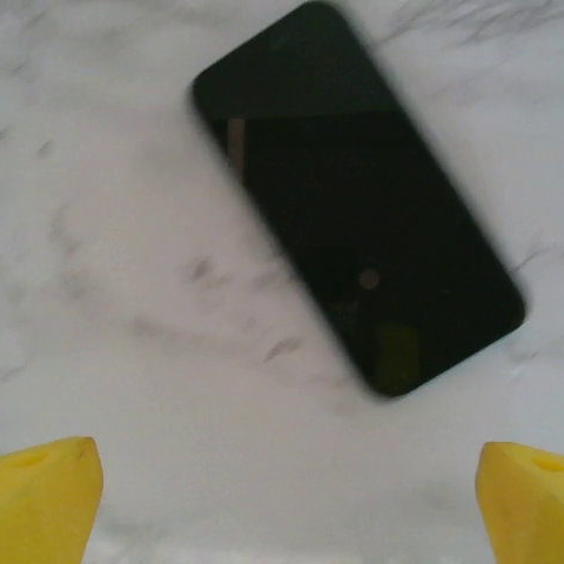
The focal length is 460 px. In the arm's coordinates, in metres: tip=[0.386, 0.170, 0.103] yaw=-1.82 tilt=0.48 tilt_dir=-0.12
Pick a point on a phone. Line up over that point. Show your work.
Phone: at (369, 220)
Going straight down, the gripper lands at: (305, 387)
Offset right in the image ~ 0.024 m
Offset up in the image ~ 0.065 m
Image right, in the arm's axes = (cos(yaw), sin(yaw)) = (cos(-1.82), sin(-1.82)) = (-0.247, -0.969)
Image up, in the arm's axes = (-sin(yaw), cos(yaw)) = (0.969, -0.247)
Move = offset right * image right + offset up * image up = 0.024 * (-0.247, -0.969) + 0.065 * (0.969, -0.247) = (0.057, -0.039) m
Target = tip + move = (0.386, 0.170) + (0.057, -0.039) = (0.443, 0.131) m
Distance to move = sqrt(0.057**2 + (-0.039)**2) = 0.069 m
Lined up already (within 0.02 m)? 0.069 >= 0.02, so no
